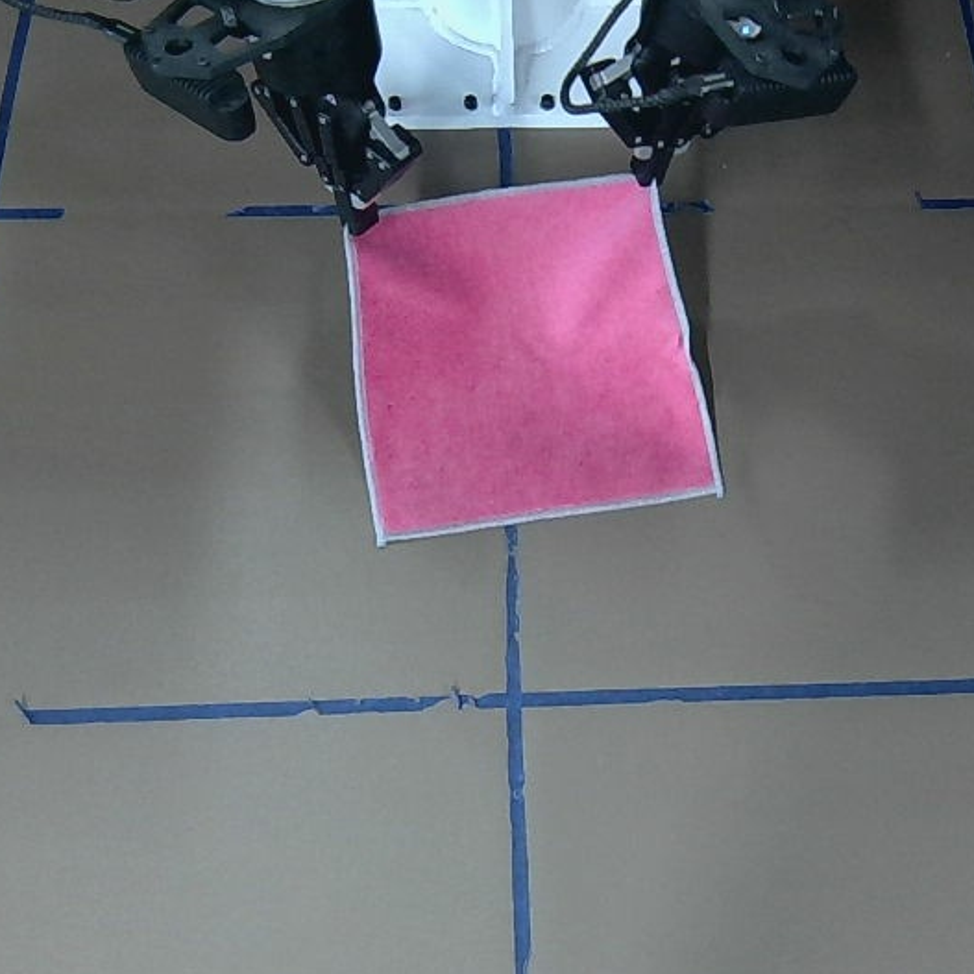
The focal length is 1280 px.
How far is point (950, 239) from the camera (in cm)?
100.6
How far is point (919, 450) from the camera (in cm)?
92.3
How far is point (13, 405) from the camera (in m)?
0.906
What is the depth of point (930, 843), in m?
0.810
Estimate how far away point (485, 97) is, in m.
1.016
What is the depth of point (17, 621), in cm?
84.1
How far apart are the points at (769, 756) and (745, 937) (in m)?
0.114
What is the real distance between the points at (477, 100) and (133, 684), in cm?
52.6
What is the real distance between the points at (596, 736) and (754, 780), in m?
0.106
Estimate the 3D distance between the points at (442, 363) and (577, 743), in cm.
29.3
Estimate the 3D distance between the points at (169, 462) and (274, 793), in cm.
25.1
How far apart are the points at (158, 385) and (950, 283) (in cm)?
59.9
